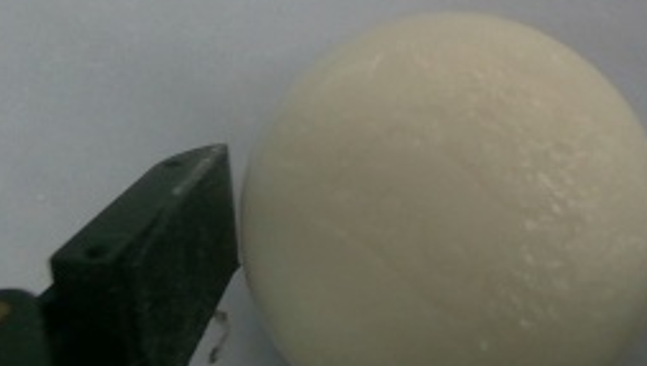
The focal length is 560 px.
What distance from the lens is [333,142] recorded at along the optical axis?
7.8 centimetres

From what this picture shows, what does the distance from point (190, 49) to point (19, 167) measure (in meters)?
0.043

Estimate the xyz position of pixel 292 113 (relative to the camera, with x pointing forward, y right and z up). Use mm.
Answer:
(81, -4, 10)

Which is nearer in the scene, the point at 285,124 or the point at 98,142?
the point at 285,124

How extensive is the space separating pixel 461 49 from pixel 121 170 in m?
0.076

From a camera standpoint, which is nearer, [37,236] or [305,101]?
[305,101]

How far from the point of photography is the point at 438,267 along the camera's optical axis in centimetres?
7.6

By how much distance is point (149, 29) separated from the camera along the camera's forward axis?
11.8cm

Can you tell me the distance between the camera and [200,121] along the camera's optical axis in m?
0.117

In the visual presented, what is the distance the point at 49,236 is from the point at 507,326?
9.4 centimetres

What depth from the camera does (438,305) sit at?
2.98 inches

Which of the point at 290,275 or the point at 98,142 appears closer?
the point at 290,275

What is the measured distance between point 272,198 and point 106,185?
0.054 meters

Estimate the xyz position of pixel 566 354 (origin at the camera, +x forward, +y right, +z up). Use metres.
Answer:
(0.073, 0.033, -0.023)

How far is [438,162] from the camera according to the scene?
0.075 metres

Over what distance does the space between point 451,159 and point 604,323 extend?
1.21 inches

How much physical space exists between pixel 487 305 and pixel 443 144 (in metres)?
0.023

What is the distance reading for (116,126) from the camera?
0.394ft

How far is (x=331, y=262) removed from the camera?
79 mm

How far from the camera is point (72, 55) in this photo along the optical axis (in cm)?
12.1

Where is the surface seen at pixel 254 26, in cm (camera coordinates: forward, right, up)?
(11.4, -1.4, 3.2)
